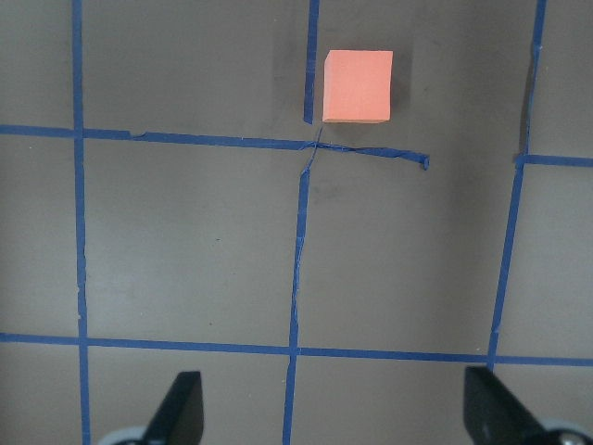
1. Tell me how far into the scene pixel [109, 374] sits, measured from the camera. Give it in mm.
509 millimetres
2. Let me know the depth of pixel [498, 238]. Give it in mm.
490 millimetres
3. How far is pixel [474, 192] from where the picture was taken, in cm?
48.0 centimetres
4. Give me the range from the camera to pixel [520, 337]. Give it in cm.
51.3 centimetres
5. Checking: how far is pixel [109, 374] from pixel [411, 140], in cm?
44.4 centimetres
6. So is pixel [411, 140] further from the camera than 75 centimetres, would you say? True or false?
false
